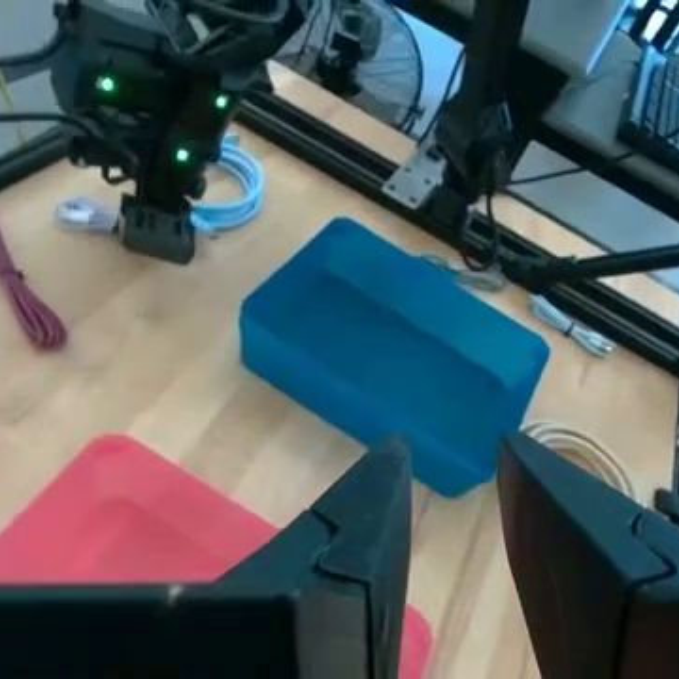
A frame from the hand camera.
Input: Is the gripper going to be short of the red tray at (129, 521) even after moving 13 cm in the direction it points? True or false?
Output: True
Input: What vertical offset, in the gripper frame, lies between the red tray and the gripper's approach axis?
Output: A correction of 20.6 cm down.
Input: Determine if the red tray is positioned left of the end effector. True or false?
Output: True
